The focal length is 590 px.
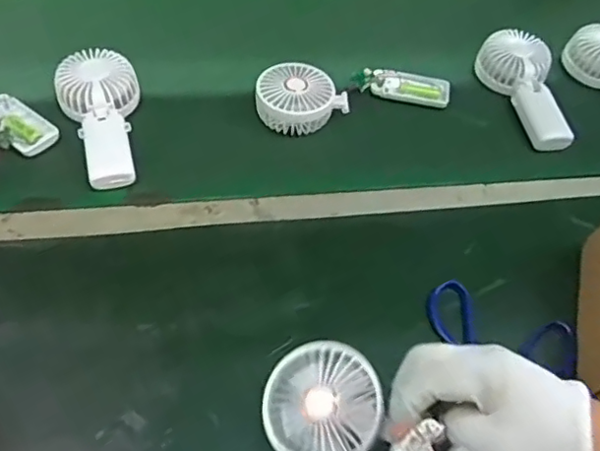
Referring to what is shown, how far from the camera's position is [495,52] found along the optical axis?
0.74 meters

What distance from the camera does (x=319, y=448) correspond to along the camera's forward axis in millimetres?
419

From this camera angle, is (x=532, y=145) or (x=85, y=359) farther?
(x=532, y=145)

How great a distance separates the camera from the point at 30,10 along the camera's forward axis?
80.7cm

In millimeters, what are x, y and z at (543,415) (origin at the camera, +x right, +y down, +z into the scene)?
(146, 113, 355)

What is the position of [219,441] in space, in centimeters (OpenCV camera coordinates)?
(-6.2, 16.8, 46.0)

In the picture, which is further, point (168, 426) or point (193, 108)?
point (193, 108)

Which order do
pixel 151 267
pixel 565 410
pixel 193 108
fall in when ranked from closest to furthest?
1. pixel 565 410
2. pixel 151 267
3. pixel 193 108

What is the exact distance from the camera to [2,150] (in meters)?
0.61

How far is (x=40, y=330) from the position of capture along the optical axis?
0.50 metres

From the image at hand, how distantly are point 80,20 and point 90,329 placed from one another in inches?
19.69

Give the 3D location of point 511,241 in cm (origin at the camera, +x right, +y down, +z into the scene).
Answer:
(21.3, 1.6, 59.5)

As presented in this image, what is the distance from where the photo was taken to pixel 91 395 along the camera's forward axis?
0.47 m

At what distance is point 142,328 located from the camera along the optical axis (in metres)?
0.51

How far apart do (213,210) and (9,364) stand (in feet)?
0.74

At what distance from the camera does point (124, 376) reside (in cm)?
48.8

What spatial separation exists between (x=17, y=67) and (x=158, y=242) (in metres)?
0.47

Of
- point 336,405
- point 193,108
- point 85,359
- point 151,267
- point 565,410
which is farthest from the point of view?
point 193,108

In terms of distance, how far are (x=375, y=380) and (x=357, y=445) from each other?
4.7 cm

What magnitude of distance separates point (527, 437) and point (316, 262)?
25.3cm

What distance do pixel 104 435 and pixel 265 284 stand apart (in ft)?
0.60

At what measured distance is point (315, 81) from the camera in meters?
0.67

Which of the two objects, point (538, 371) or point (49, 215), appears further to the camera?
point (49, 215)
